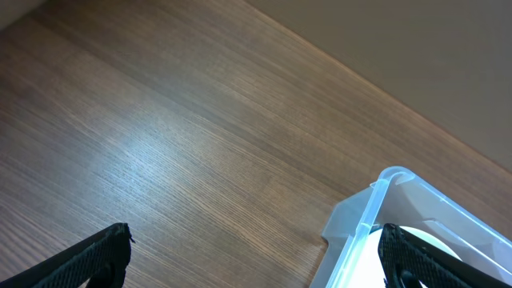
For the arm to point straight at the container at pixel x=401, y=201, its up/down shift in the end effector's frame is 5 inches down.
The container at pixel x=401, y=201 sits 12 inches from the gripper's fingertips.
